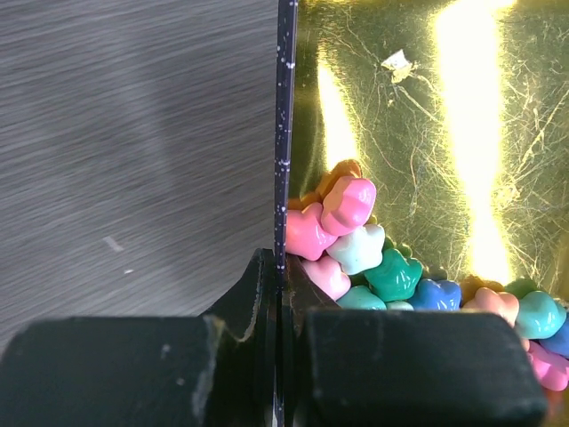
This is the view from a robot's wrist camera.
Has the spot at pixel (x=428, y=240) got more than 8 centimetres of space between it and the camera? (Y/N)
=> Y
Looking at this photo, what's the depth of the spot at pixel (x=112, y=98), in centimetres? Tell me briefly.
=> Close to 18.9 centimetres.
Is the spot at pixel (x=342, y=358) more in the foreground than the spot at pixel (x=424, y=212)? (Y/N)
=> Y
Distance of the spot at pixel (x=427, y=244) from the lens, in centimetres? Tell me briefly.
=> Estimated at 18.6 centimetres.
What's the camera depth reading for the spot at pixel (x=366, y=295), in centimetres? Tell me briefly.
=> 17.0 centimetres from the camera.
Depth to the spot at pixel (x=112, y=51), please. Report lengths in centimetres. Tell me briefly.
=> About 18.7 centimetres from the camera.
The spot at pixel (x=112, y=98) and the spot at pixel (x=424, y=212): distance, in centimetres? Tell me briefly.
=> Around 17.9 centimetres, point to point.
